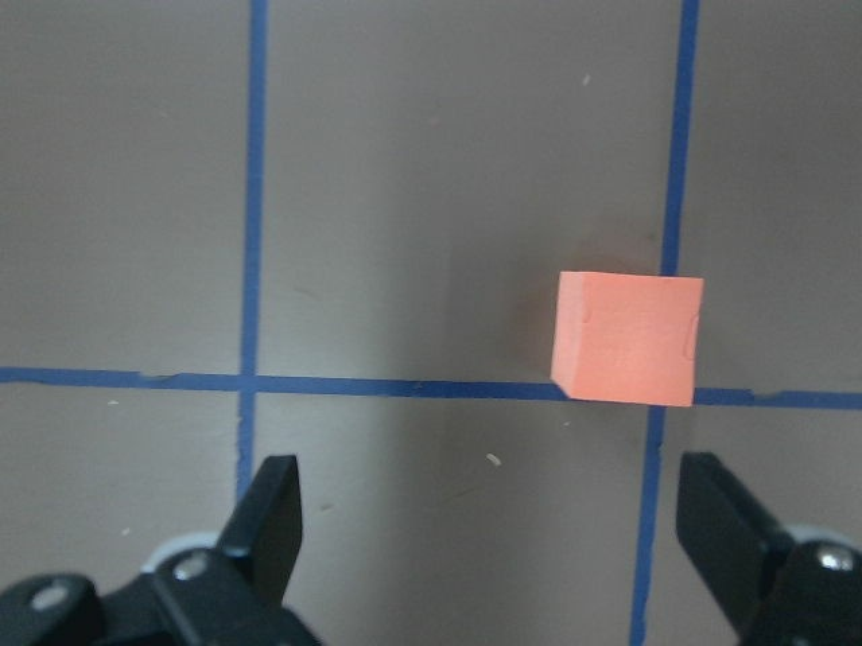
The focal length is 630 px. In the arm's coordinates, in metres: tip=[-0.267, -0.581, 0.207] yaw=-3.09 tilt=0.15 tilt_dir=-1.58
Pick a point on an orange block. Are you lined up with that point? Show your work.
Orange block: at (626, 329)
Spot straight below the gripper: (467, 366)
Error right in the image ≈ 0.076 m
Error up in the image ≈ 0.025 m
Image right, in the arm's axes = (cos(yaw), sin(yaw)) = (cos(-3.09), sin(-3.09)) = (-0.999, -0.052)
Image up, in the arm's axes = (-sin(yaw), cos(yaw)) = (0.052, -0.999)
Move = error right * image right + error up * image up = 0.076 * (-0.999, -0.052) + 0.025 * (0.052, -0.999) = (-0.075, -0.029) m
New position = tip + move = (-0.267, -0.581) + (-0.075, -0.029) = (-0.342, -0.610) m
Length of the move = sqrt((-0.075)^2 + (-0.029)^2) = 0.080 m
Lined up (within 0.02 m)? 0.080 >= 0.02, so no
